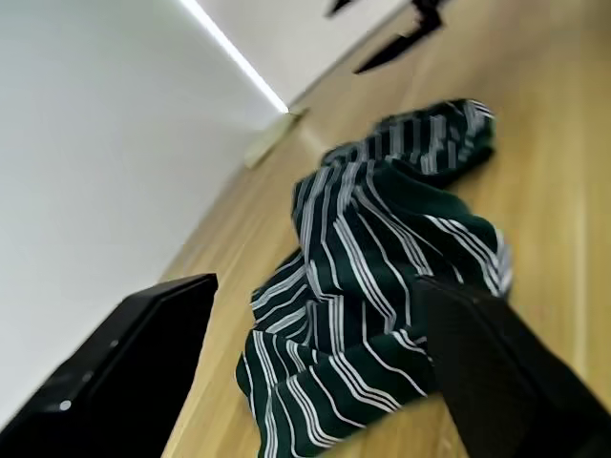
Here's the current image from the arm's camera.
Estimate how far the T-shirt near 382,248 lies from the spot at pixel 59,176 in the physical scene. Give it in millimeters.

697

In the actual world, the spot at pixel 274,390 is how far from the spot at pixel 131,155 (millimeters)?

707

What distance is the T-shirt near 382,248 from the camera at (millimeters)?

182

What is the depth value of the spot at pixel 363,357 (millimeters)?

158

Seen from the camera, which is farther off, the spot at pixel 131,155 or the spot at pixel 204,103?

spot at pixel 204,103

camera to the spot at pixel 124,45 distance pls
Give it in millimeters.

714

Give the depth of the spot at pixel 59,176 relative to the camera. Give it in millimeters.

582

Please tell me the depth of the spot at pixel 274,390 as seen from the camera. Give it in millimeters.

197

